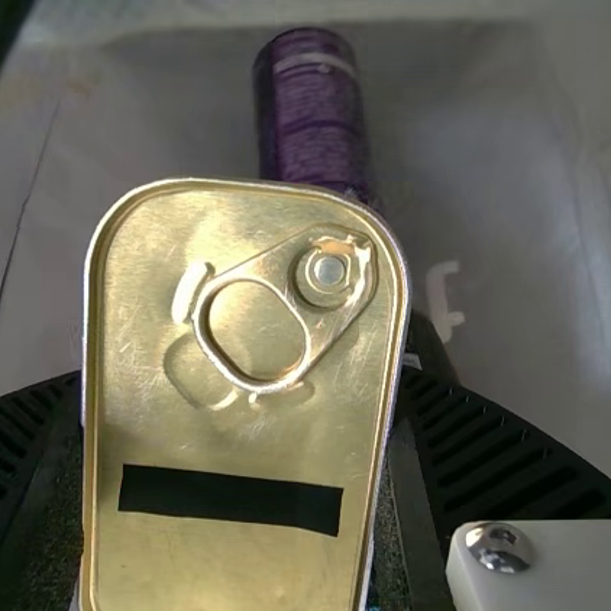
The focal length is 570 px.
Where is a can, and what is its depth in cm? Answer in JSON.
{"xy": [248, 300], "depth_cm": 9.5}
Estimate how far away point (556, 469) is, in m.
0.081
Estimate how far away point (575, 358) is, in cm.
25.0
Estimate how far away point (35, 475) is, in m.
0.086
